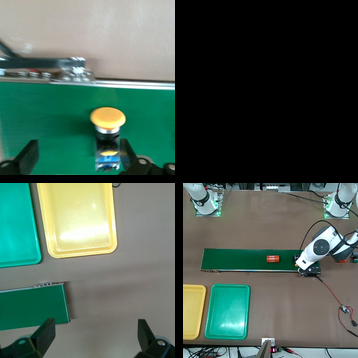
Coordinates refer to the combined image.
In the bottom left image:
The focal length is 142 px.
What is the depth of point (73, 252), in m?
0.55
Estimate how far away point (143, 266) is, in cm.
57.7
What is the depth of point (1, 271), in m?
0.57
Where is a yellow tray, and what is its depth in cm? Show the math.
Location: (77, 219)
Edges: (43, 221), (114, 214)
Size in the image = sqrt((114 - 43)**2 + (221 - 214)**2) = 71 px
Real size ~ 26.4 cm
Distance from the camera = focal length * real size / size in the image = 142 * 26.4 / 71 = 52.8 cm
